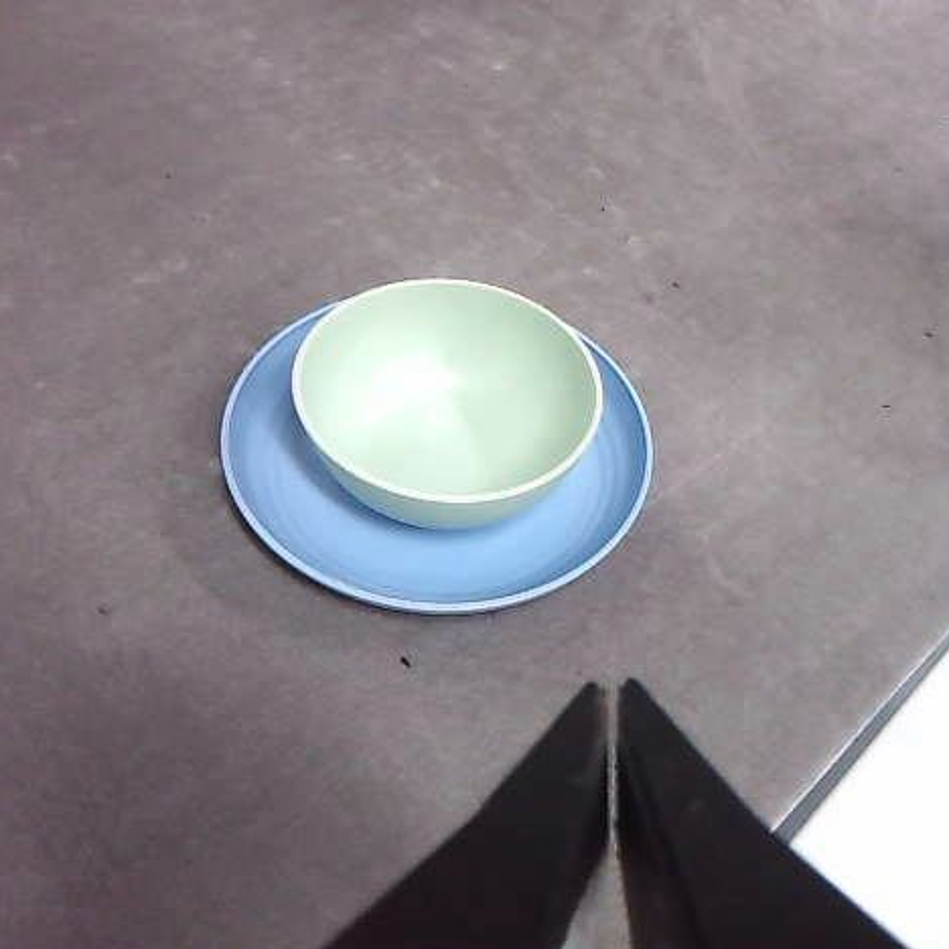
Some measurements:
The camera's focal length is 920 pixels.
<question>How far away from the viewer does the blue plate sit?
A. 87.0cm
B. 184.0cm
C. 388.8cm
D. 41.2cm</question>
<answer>D.</answer>
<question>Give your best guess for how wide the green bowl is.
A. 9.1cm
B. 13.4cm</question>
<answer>B.</answer>
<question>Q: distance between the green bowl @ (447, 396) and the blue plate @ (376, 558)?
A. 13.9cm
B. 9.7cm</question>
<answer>B.</answer>
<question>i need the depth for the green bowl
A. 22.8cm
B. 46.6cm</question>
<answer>B.</answer>
